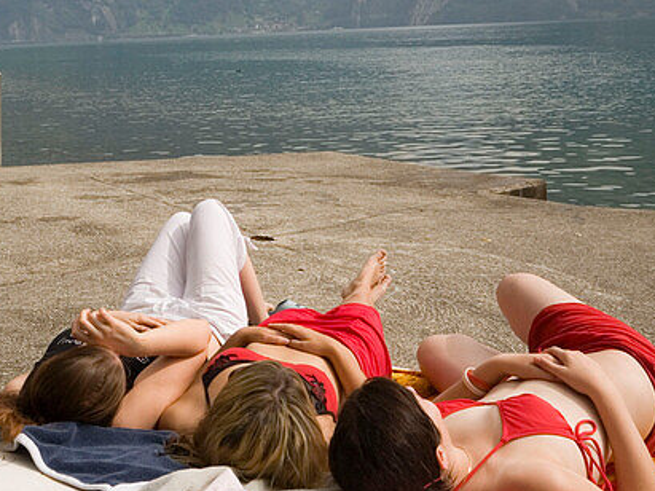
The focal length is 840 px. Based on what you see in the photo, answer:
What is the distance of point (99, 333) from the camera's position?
285 centimetres

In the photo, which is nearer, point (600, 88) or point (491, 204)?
point (491, 204)

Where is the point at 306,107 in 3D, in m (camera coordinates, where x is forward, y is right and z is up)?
(40.46, -1.08, 6.62)

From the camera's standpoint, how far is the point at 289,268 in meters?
5.69

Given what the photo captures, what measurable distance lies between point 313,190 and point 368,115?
90.7ft

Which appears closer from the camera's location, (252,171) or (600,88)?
(252,171)

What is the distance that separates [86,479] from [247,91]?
165 ft

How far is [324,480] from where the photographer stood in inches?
100

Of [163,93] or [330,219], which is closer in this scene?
[330,219]

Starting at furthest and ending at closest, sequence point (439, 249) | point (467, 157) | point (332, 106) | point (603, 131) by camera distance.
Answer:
point (332, 106), point (603, 131), point (467, 157), point (439, 249)

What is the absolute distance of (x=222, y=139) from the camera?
29.1m

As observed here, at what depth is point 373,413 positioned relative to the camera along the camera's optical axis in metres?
2.34

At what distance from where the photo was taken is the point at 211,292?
3620 millimetres

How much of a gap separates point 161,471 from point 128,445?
150 mm

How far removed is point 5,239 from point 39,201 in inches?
61.1

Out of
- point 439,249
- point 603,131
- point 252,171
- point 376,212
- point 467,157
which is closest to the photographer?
point 439,249

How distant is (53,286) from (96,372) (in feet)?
7.97

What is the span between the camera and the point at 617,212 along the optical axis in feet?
28.3

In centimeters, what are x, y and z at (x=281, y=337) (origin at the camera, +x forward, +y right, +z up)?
(306, -18, -31)

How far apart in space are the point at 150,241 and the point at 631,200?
1384cm

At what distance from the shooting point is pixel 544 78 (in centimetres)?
5118

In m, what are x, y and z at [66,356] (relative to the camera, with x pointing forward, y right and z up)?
(2.63, -0.83, -0.35)

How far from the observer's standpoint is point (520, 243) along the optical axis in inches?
275
